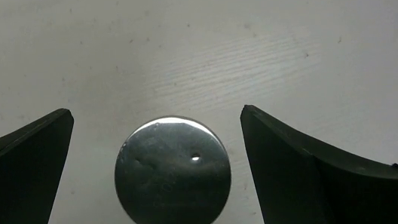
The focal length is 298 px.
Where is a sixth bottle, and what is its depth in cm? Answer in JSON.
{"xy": [172, 175], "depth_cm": 13.9}
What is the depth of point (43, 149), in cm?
11.6
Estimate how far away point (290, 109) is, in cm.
29.0
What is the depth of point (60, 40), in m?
0.32
